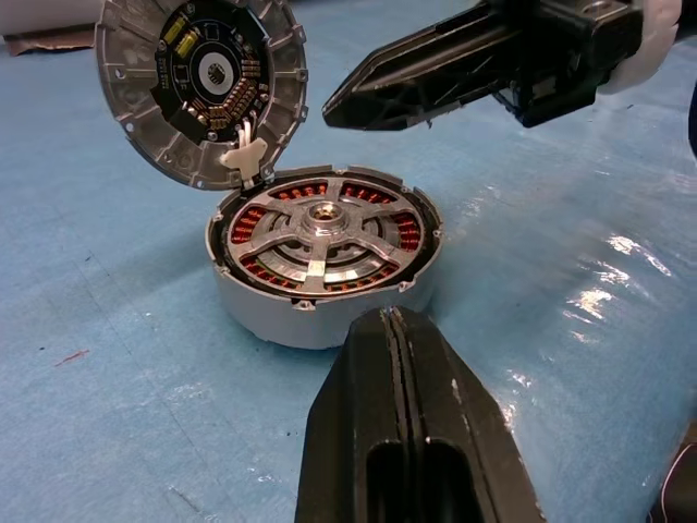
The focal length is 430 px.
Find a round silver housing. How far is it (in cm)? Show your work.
Pixel: (328, 245)
Edge pixels: (222, 296), (431, 205)
Span in pixels = √((431 - 222)² + (296 - 205)²) = 228 px
Physical span ≈ 9.5 cm
Depth = focal length × physical span / span in pixels = 430 × 9.5 / 228 = 17.9 cm
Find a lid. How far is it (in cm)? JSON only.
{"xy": [204, 76], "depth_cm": 17.2}
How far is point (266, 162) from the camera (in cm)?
20.3
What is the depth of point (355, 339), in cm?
8.2
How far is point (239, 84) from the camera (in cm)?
18.5
